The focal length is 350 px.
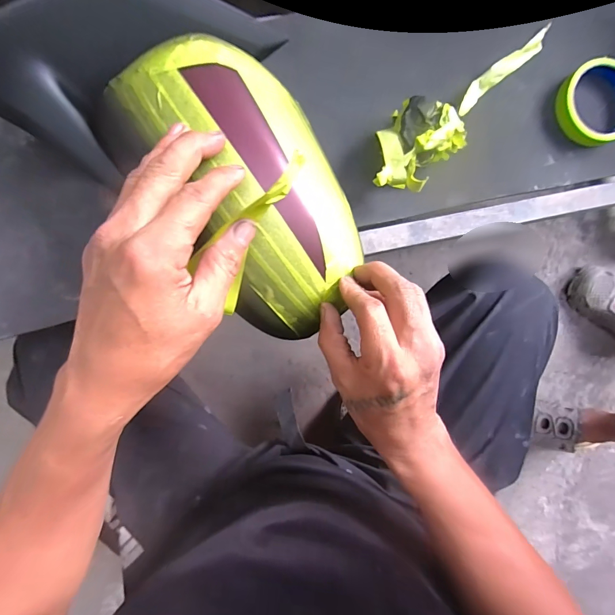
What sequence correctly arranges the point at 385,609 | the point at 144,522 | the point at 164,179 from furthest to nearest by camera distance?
the point at 144,522, the point at 385,609, the point at 164,179

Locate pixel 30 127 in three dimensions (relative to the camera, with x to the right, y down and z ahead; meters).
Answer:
(-0.207, -0.135, 0.263)

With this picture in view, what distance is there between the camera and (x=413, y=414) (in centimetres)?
25.3

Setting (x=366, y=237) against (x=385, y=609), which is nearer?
(x=385, y=609)

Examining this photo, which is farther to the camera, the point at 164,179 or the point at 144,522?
the point at 144,522

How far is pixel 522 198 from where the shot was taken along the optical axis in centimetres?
39.9

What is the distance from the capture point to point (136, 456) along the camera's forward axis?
1.361 feet

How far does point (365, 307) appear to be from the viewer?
0.801 ft

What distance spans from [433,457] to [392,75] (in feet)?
1.267

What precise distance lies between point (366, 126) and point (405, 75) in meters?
0.082

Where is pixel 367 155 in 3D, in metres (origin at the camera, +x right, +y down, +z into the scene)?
(0.062, -0.158, 0.365)

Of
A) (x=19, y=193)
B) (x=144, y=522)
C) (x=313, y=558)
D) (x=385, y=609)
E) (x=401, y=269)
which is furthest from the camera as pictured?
(x=401, y=269)

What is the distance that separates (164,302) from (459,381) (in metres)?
0.343

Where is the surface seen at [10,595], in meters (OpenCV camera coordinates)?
(-0.198, 0.191, 0.234)

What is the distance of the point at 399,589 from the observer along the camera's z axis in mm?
234

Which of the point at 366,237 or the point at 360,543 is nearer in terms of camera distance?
the point at 360,543

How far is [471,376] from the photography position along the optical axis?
0.401 meters

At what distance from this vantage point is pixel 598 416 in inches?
27.38

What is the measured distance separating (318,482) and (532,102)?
49.9cm

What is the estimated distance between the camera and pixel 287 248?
0.842 feet

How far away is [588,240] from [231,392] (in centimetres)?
82.6

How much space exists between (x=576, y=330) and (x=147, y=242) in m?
0.917

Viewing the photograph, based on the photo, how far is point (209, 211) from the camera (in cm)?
20.0
